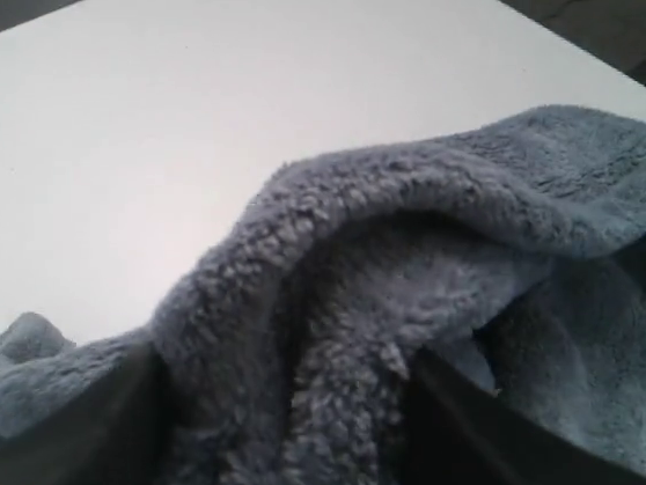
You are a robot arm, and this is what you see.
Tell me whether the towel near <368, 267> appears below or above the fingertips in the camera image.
above
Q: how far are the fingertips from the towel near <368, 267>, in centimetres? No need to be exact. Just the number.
4
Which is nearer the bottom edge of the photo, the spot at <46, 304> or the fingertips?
the fingertips
